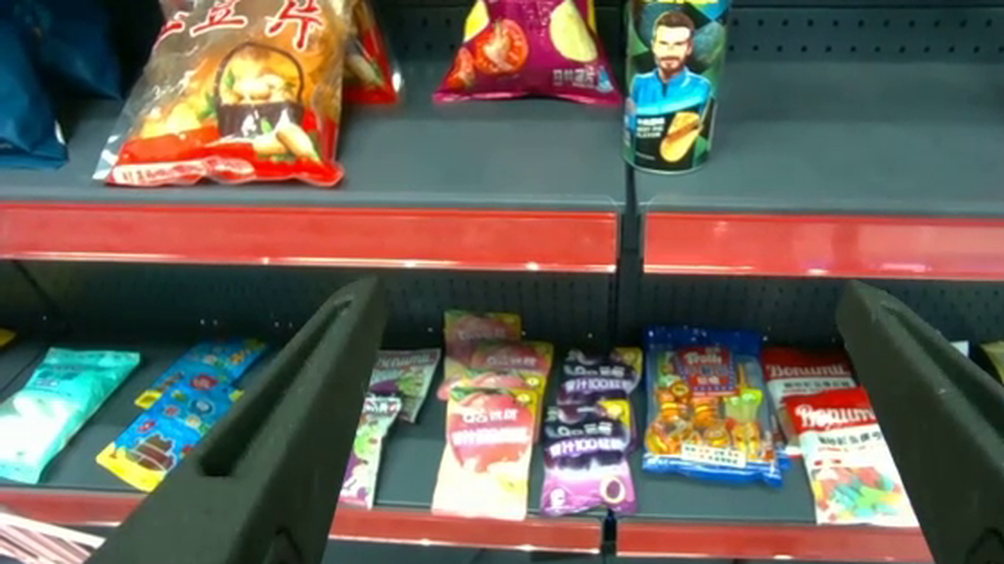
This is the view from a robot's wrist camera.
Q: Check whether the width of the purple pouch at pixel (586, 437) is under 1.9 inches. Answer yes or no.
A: no
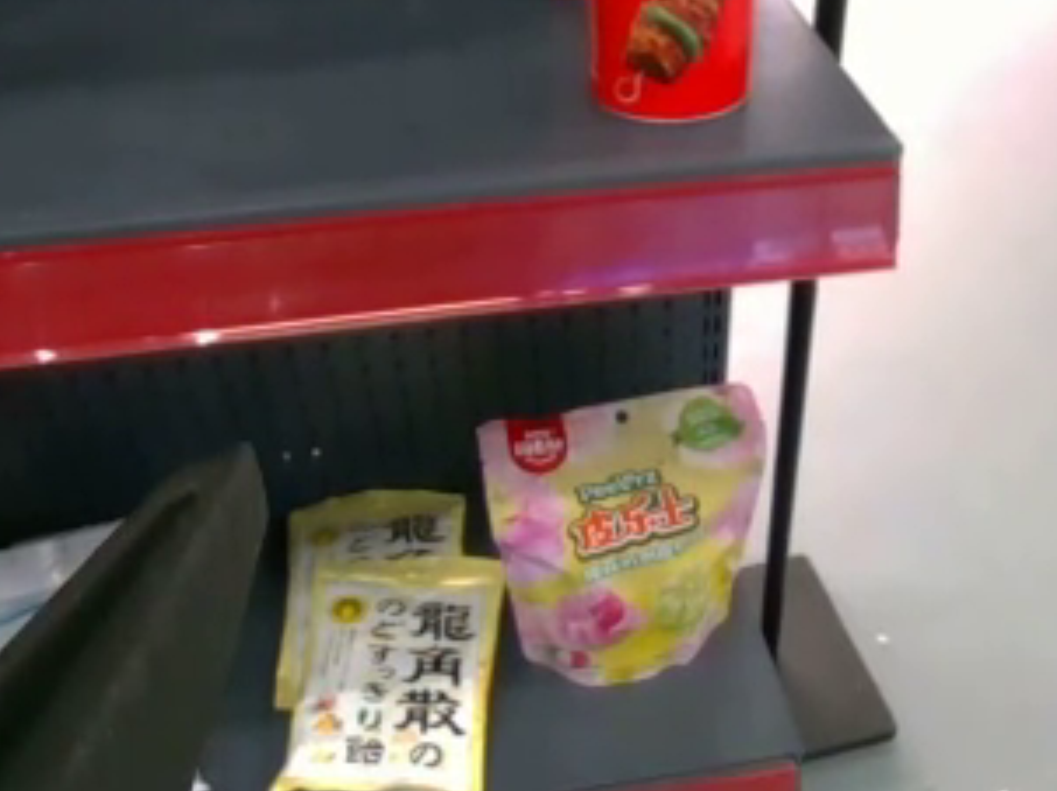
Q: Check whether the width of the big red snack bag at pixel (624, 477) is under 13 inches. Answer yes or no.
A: yes
